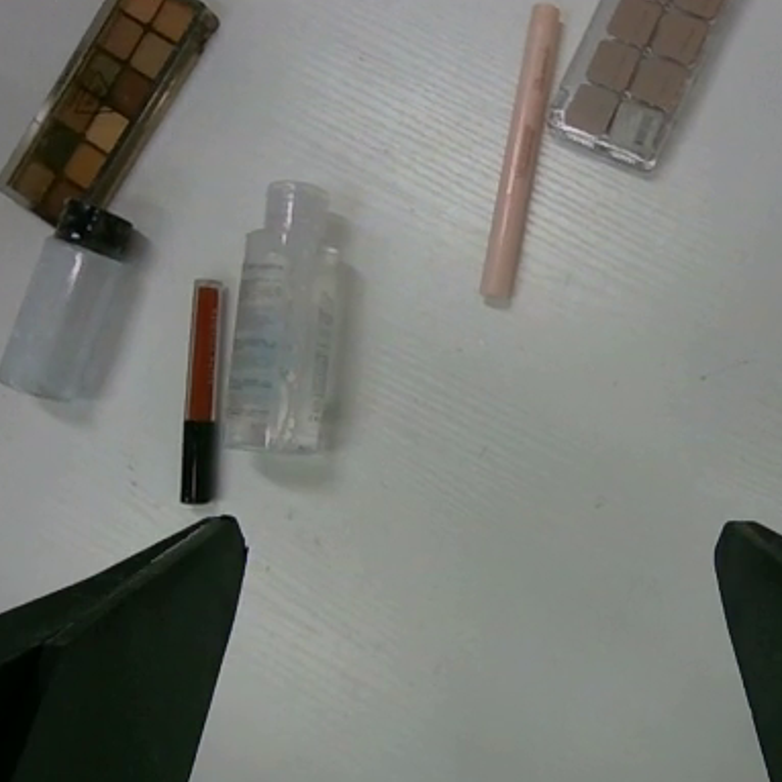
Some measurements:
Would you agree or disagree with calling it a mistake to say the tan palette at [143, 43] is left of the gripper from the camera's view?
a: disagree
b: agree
a
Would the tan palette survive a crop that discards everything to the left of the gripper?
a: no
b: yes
a
